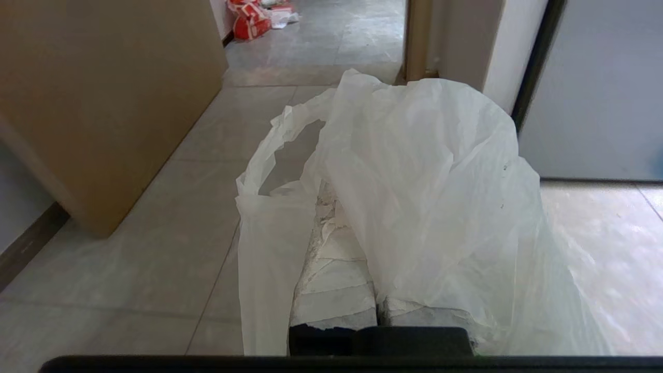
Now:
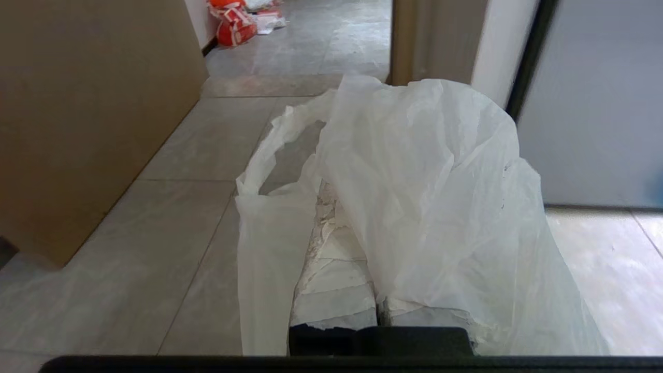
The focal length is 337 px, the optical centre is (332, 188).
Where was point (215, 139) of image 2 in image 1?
[240, 124]
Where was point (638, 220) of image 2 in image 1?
[642, 192]
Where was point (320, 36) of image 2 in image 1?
[333, 30]
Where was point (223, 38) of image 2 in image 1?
[240, 32]
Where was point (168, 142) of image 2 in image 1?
[194, 127]
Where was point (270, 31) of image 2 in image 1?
[284, 25]
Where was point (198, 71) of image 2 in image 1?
[218, 63]
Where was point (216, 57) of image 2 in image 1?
[234, 49]
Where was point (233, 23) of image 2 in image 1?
[250, 17]
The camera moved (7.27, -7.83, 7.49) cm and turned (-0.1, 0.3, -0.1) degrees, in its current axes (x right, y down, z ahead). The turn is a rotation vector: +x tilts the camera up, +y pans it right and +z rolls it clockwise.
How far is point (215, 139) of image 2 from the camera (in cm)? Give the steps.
In image 1: (240, 124)
Lens distortion: small
With the camera's turn undone = (240, 124) rotated by (0.1, -0.3, 0.1) degrees = (238, 123)
Parallax in x = 238 - 215 = 23 px
Pixels from centre = 238 - 332 = -94 px
Depth = (focal length * move right - pixels from centre * move ahead) / parallax = (337 * 7.27 - (-94) * 7.49) / 23 = (2449.99 - (-704.06)) / 23 = 3154.05 / 23 = 137.1 cm
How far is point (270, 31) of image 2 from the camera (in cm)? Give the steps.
In image 1: (284, 25)
Lens distortion: small
With the camera's turn undone = (284, 25) rotated by (0.1, -0.3, 0.1) degrees = (282, 24)
Parallax in x = 282 - 270 = 12 px
Pixels from centre = 282 - 332 = -50 px
Depth = (focal length * move right - pixels from centre * move ahead) / parallax = (337 * 7.27 - (-50) * 7.49) / 12 = (2449.99 - (-374.5)) / 12 = 2824.49 / 12 = 235.4 cm
